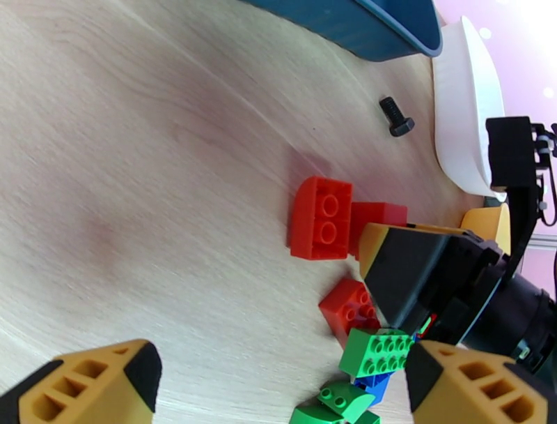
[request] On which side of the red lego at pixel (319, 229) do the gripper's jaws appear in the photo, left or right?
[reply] left
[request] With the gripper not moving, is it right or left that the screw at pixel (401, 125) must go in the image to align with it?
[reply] left
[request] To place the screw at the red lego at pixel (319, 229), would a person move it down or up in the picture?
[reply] down
